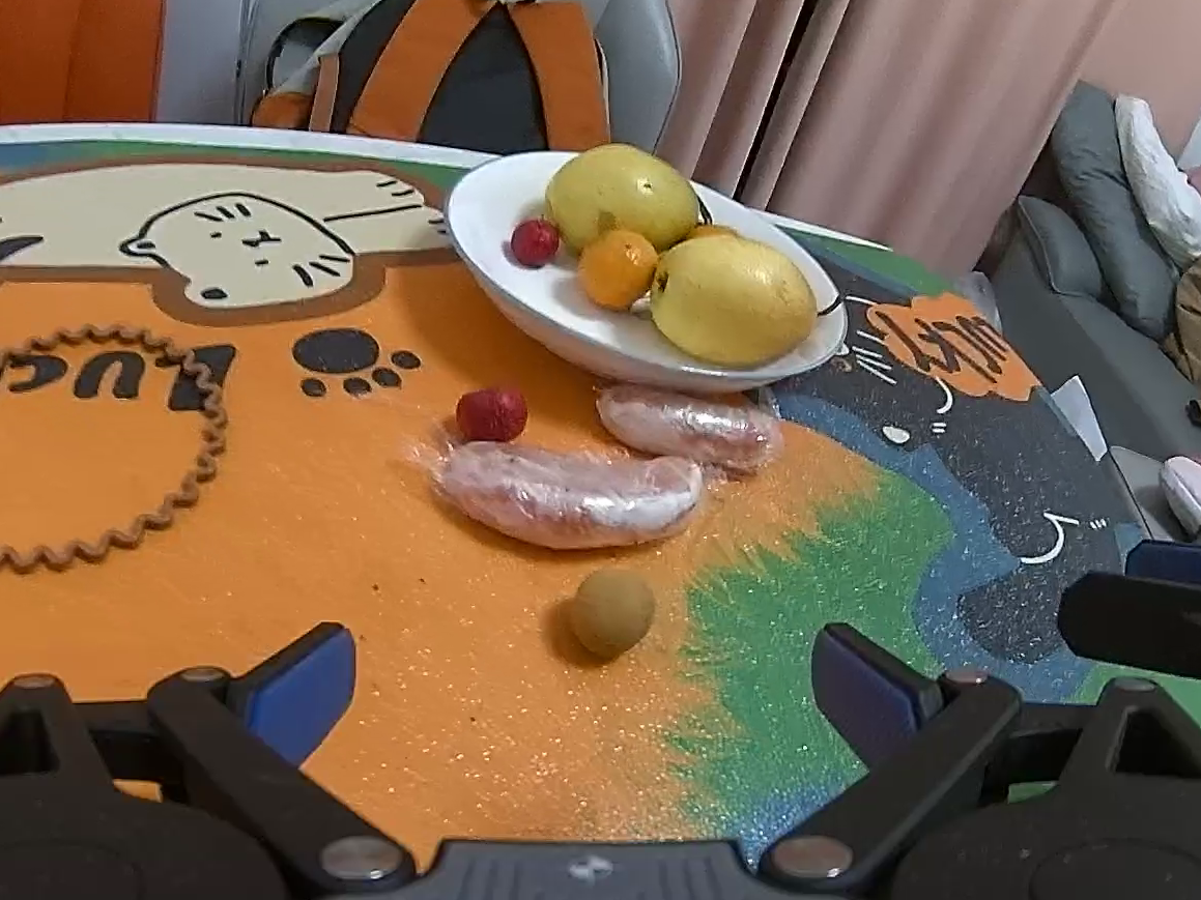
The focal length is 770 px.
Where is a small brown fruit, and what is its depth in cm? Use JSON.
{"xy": [613, 611], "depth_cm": 23.3}
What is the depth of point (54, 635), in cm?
18.9
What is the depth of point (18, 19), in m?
0.657
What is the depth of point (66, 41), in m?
0.703
